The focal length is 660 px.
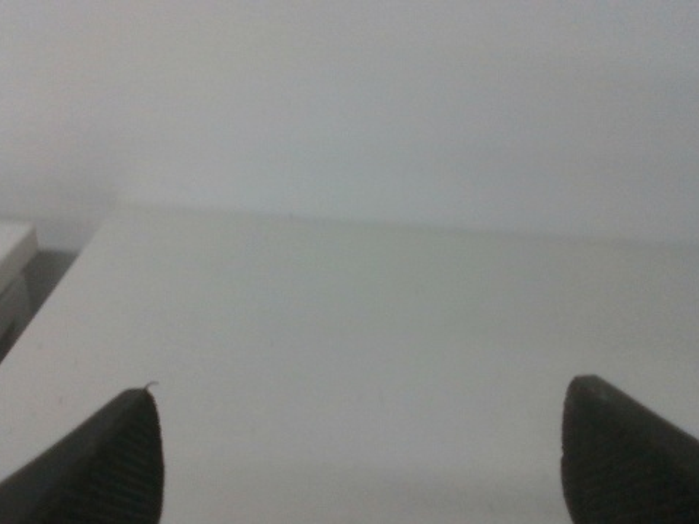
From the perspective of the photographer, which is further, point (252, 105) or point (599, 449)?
point (252, 105)

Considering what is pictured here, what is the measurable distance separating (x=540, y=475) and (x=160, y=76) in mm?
464

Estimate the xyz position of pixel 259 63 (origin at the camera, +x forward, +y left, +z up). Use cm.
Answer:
(59.7, 8.1, 18.0)

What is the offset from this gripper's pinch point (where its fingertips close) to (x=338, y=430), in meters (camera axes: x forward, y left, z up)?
(0.284, 0.010, -0.074)

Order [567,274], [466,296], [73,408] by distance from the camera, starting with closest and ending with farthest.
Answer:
[73,408], [466,296], [567,274]

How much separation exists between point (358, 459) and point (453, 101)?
361mm

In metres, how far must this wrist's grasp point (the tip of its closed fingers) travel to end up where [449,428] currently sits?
0.307

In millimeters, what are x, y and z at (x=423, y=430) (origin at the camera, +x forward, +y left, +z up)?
(407, -45, -104)

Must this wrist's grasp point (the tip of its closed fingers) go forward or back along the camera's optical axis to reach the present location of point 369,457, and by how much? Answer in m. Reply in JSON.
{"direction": "forward", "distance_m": 0.265}

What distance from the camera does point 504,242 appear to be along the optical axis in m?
0.642

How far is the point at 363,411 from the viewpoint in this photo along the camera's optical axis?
41.9 centimetres

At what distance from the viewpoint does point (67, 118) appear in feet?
2.053

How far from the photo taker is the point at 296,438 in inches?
15.51

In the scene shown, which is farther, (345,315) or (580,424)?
(345,315)

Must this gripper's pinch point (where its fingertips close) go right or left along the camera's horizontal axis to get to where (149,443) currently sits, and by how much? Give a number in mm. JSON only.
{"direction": "left", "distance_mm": 37}

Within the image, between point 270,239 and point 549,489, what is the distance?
0.345m

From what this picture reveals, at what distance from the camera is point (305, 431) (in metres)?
0.399

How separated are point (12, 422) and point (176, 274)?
192mm

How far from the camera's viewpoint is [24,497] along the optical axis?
3.14 inches

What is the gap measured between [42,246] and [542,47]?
0.531m

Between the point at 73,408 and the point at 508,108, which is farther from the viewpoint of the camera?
the point at 508,108

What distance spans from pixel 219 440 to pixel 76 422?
8.6cm

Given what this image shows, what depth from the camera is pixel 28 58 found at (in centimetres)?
59.8

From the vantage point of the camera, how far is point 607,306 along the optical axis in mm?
550

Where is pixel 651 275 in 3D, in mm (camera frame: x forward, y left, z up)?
(600, -273, -13)

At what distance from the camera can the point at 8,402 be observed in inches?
15.91

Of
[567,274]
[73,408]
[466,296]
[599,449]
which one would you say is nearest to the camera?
[599,449]
